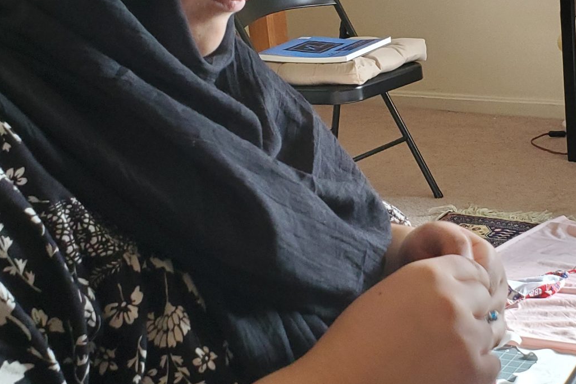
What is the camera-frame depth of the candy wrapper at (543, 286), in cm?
223.6
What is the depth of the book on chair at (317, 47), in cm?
293.6
